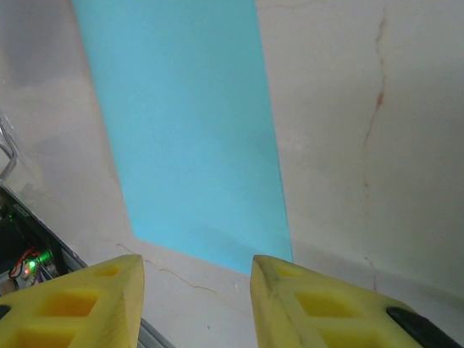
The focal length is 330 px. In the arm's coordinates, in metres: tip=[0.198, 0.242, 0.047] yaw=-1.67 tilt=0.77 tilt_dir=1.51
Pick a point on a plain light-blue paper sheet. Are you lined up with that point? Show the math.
Plain light-blue paper sheet: at (167, 16)
Where the gripper would land if lowered straight down: (270, 212)
Error right in the image ≈ -0.050 m
Error up in the image ≈ 0.060 m
Image right, in the arm's axes = (cos(yaw), sin(yaw)) = (cos(-1.67), sin(-1.67)) = (-0.099, -0.995)
Image up, in the arm's axes = (-sin(yaw), cos(yaw)) = (0.995, -0.099)
Move = error right · image right + error up · image up = -0.050 · (-0.099, -0.995) + 0.060 · (0.995, -0.099) = (0.065, 0.044) m
New position = tip + move = (0.198, 0.242) + (0.065, 0.044) = (0.263, 0.286) m
Length of the move = √(0.065² + 0.044²) = 0.078 m
Lined up (within 0.02 m)? 0.078 ≥ 0.02, so no
